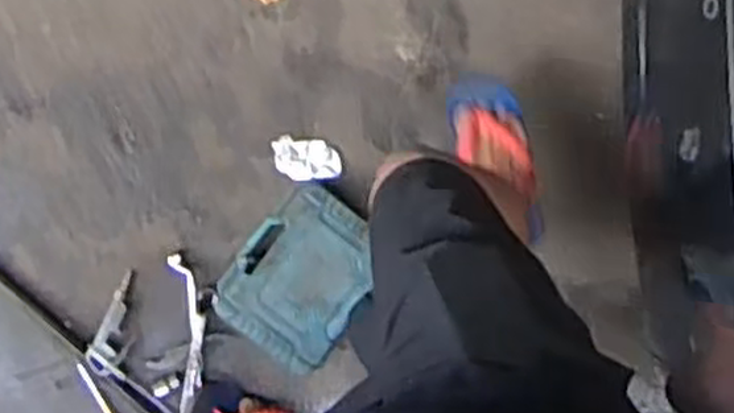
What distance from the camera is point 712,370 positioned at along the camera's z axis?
68.7cm

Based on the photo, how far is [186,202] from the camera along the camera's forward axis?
1412 mm

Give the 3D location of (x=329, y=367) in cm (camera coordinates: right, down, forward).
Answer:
(-5.3, 22.4, 138.6)

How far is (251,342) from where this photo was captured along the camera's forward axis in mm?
1392

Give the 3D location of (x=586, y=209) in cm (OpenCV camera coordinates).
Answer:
(32.5, 0.3, 148.9)

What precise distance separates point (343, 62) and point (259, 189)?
0.224 m

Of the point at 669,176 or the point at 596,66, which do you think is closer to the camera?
the point at 669,176

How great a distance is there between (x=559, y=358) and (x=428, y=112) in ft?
2.767

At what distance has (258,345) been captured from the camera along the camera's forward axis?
1.391 metres

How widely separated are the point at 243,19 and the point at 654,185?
2.069 ft

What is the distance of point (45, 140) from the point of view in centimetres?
137.8

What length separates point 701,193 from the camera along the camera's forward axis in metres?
1.076

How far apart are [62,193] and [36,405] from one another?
0.980ft

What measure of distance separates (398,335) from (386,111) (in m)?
0.733

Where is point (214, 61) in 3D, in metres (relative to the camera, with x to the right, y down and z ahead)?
(-0.221, -0.210, 1.409)

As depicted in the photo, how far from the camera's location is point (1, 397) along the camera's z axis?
135.7cm

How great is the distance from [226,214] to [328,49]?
11.16 inches

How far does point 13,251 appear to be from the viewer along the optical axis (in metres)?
1.356

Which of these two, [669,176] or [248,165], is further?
[248,165]

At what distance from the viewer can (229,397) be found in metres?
1.403

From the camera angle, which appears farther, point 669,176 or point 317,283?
point 317,283
